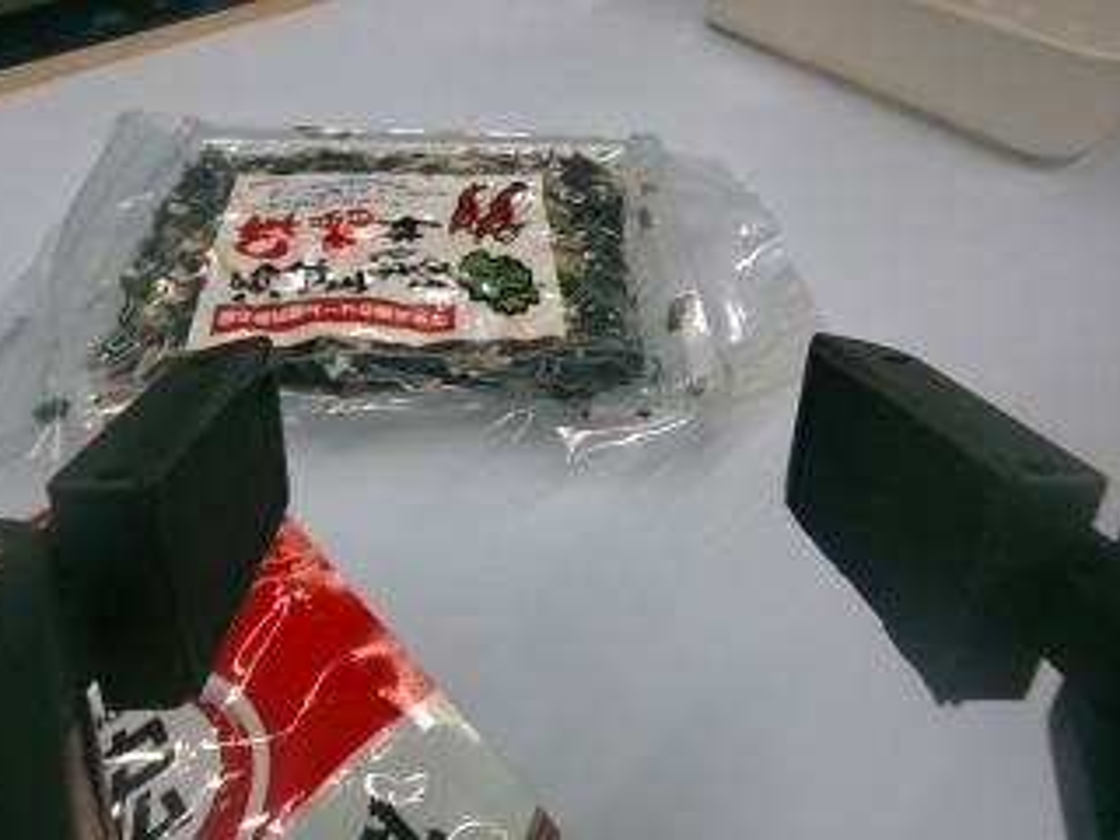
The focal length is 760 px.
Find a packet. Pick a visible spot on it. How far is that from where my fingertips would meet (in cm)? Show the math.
Where the fingertips would meet: at (527, 387), depth: about 10.8 cm
Packet: at (540, 278), depth: about 25.8 cm
Forward = object depth - fingertip depth = 25.8 - 10.8 = 15.0 cm
Right of the fingertips: about 1.1 cm
Down from the fingertips: about -4.4 cm
Straight-line distance = sqrt(forward^2 + right^2 + down^2) = sqrt(15.0^2 + 1.1^2 + (-4.4)^2) = 15.7 cm
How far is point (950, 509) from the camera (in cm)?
7.9
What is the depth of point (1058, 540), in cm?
7.3
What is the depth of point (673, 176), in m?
0.305
